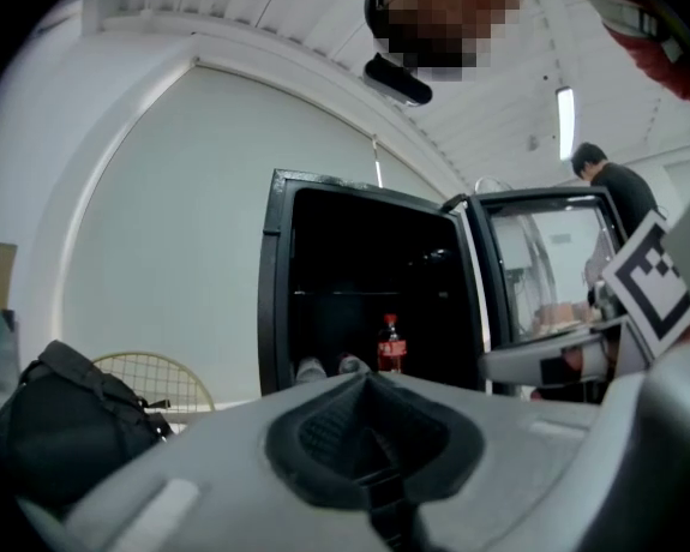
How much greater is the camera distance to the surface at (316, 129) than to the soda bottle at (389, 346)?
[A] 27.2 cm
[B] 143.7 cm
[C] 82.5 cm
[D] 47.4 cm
[C] 82.5 cm
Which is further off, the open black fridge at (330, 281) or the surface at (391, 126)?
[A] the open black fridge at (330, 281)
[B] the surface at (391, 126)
[B] the surface at (391, 126)
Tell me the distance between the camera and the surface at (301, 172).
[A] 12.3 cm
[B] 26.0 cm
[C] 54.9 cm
[B] 26.0 cm
